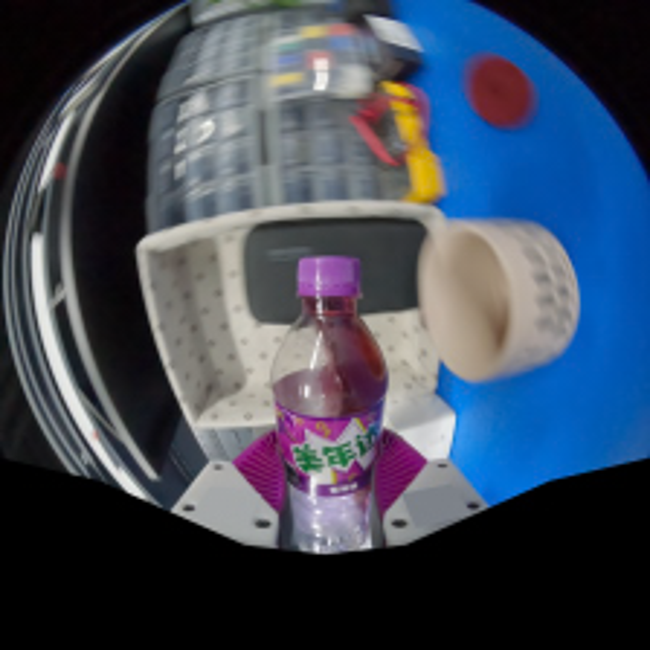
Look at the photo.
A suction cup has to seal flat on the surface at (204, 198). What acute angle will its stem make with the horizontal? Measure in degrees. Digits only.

1

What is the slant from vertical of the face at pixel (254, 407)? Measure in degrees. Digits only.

3

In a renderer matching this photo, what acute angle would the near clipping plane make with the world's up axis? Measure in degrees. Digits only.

8

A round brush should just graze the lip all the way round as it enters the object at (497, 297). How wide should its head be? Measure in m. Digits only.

0.089

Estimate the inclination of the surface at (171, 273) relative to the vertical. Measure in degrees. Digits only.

81

